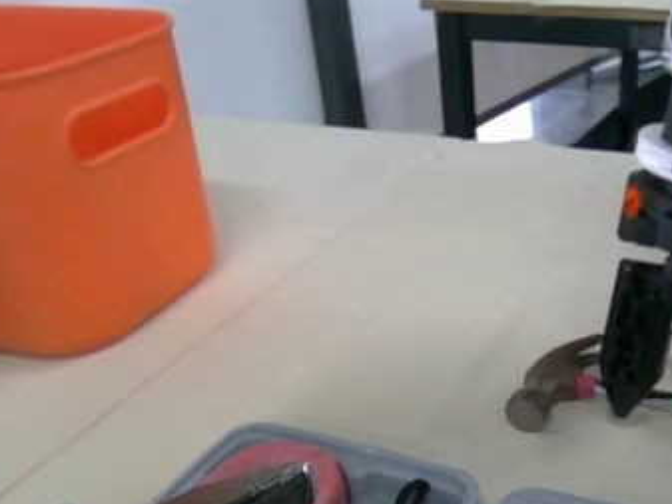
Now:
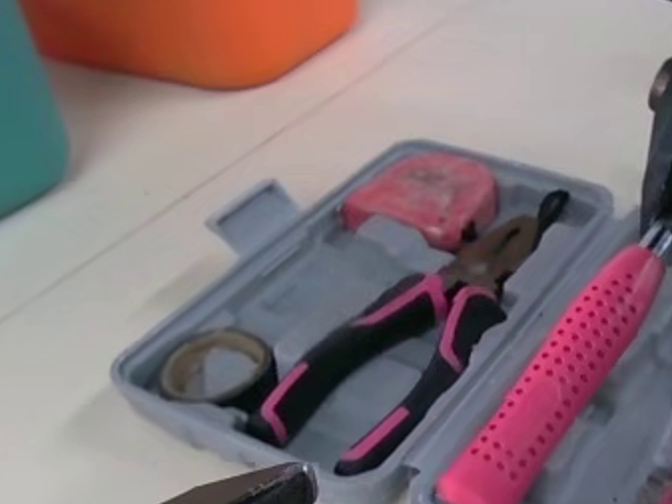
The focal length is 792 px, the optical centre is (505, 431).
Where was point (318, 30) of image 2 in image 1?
[167, 283]
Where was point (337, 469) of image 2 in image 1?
out of view
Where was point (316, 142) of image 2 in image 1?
[153, 419]
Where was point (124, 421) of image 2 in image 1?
out of view
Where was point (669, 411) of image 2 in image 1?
out of view
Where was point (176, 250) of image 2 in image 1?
out of view
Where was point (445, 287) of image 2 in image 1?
out of view
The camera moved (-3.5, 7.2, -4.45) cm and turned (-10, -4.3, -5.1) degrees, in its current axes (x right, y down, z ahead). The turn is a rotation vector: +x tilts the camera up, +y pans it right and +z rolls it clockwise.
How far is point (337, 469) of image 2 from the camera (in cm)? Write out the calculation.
Same point in image 1: out of view, so can't triangulate
Depth by eye: about 25.7 cm
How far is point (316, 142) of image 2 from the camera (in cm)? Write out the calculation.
Same point in image 1: (153, 419)
Lens distortion: small
Corrected for the turn = (153, 419) rotated by (10, 4.3, 5.1) degrees = (224, 253)
Parallax in y = 253 - 142 = 111 px
Pixels from centre = 253 - 431 = -178 px
Depth = (focal length * move down - pixels from centre * move ahead) / parallax = (792 * 7.2 - (-178) * (-4.45)) / 111 = (5702.4 - 792.1) / 111 = 4910.3 / 111 = 44.2 cm
